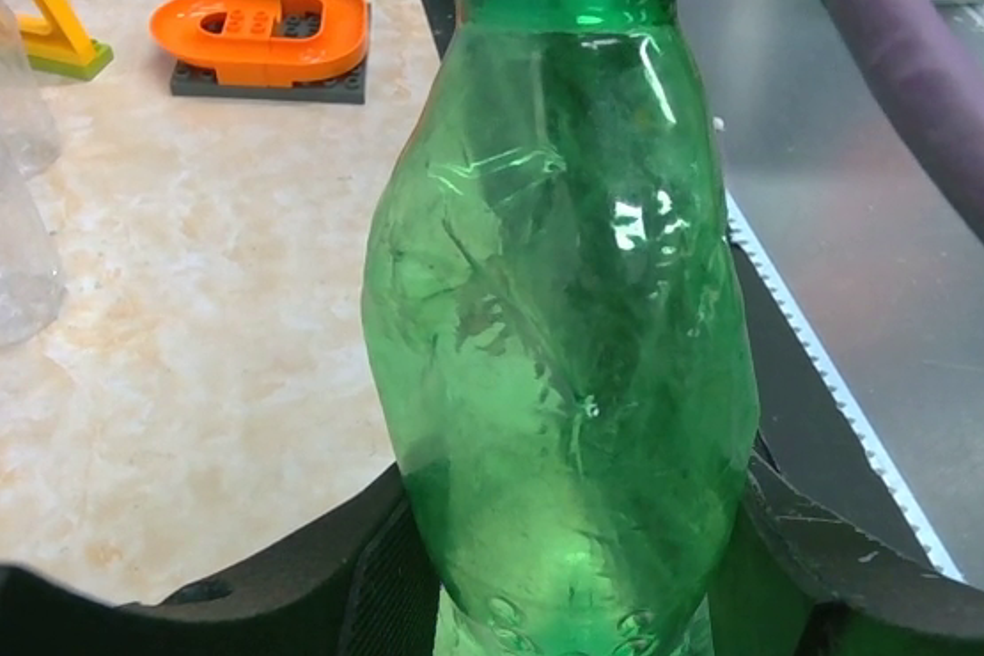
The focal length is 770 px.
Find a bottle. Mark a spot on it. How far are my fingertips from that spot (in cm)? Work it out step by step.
Where the fingertips would meet: at (579, 447), depth ~ 14.9 cm
Bottle: at (554, 312), depth ~ 9.1 cm
Ahead = object depth - fingertip depth = 9.1 - 14.9 = -5.8 cm
Right of the fingertips ~ -0.3 cm
Down from the fingertips ~ -2.3 cm
Distance = sqrt(ahead**2 + right**2 + down**2) = sqrt((-5.8)**2 + (-0.3)**2 + (-2.3)**2) = 6.2 cm
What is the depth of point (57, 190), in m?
0.448
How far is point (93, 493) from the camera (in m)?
0.335
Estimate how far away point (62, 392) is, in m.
0.364
